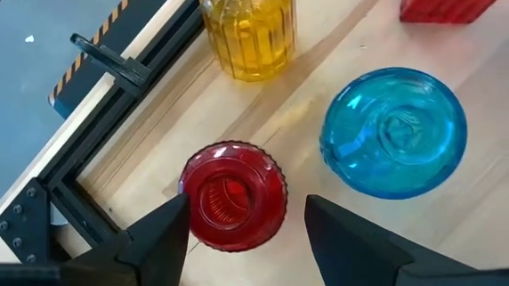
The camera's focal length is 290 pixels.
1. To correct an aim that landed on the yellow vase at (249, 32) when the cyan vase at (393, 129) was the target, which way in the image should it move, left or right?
right
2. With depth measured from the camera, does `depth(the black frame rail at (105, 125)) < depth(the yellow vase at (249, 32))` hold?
no
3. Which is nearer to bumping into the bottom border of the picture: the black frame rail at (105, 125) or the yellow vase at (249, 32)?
the black frame rail
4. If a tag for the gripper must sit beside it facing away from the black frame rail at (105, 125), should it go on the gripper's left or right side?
right
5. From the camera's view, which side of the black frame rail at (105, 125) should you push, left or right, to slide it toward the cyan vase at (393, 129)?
left
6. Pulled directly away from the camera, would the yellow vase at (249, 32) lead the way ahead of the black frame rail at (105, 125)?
no
